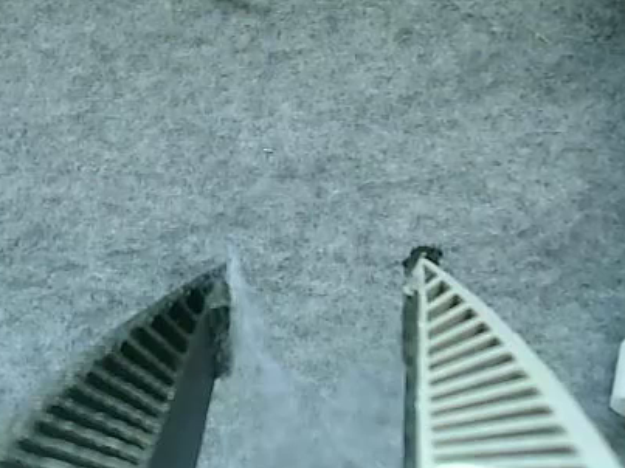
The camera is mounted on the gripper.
[INFO] est. distance the point at [515, 391] to the point at [354, 87] (metres): 0.151
[INFO] real distance the point at [560, 55] to the point at [517, 394] (metres): 0.164
[INFO] sensor-to-point at [44, 161] distance (metres): 0.230
[INFO] the point at [548, 48] to the point at [44, 161] dist (metres): 0.171
[INFO] the point at [515, 391] distance from viewpoint (metres): 0.098
[INFO] the point at [131, 467] or the point at [354, 87] nearer camera: point at [131, 467]
[INFO] range to the point at [560, 55] (metres): 0.231
